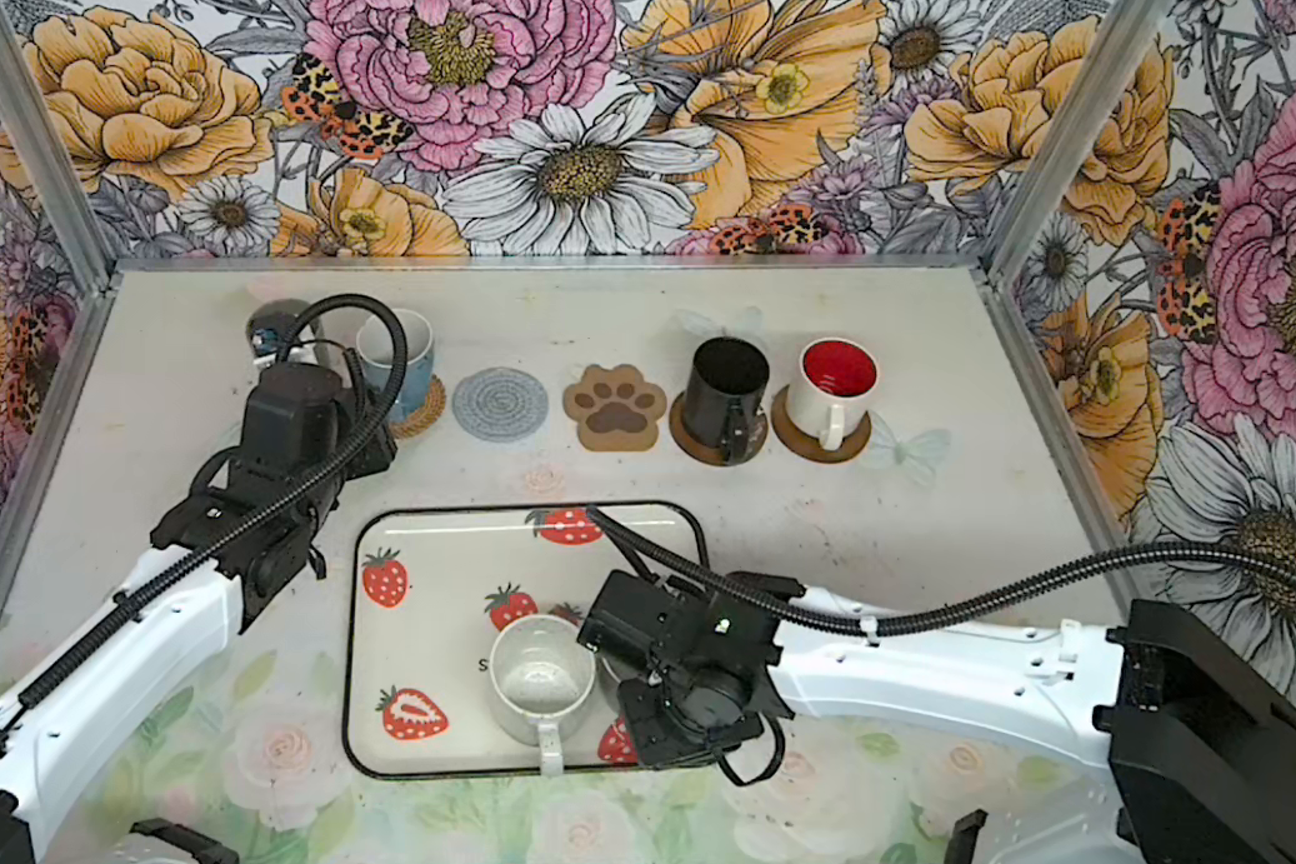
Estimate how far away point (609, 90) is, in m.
1.097
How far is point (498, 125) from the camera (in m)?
1.125
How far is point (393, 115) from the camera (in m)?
1.119
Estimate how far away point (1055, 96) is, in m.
1.102
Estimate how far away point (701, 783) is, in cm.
82.7
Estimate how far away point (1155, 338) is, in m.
0.994
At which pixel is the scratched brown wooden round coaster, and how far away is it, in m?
(679, 413), 1.075 m
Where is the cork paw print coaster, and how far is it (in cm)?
(614, 409), 109.8 cm
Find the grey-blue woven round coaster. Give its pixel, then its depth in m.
(494, 404), 1.094 m
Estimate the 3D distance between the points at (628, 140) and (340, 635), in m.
0.652
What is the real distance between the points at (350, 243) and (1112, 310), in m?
0.922
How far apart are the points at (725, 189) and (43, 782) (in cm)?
98.8
